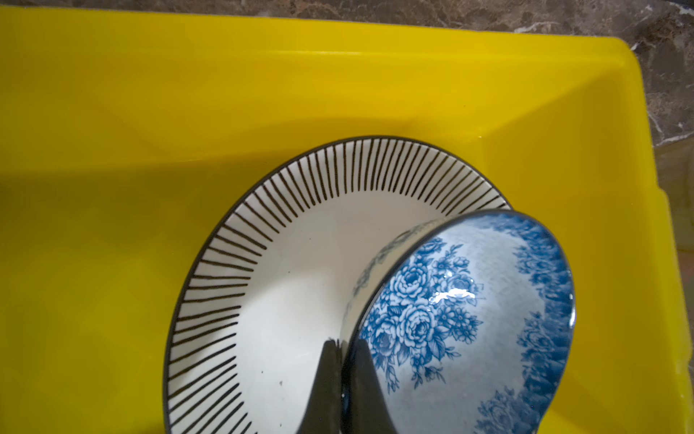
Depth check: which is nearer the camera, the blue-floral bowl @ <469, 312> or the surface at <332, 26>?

The surface at <332, 26>.

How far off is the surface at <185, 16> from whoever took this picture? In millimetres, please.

About 74 mm.

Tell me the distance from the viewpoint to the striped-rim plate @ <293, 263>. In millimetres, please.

About 139 mm.

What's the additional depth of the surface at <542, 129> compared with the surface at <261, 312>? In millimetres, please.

About 36 mm.

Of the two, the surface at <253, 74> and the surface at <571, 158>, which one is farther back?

The surface at <571, 158>.

